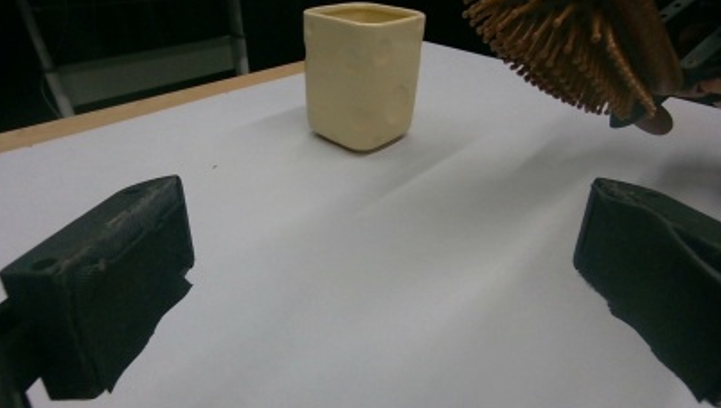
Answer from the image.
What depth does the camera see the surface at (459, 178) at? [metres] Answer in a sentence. The range from the camera to the surface at (459, 178) is 0.323 metres.
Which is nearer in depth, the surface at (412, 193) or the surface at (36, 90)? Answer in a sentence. Of the surface at (412, 193) and the surface at (36, 90), nearest the camera position is the surface at (412, 193).
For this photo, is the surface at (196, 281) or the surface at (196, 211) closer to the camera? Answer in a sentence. Of the surface at (196, 281) and the surface at (196, 211), the one in front from the camera's view is the surface at (196, 281).
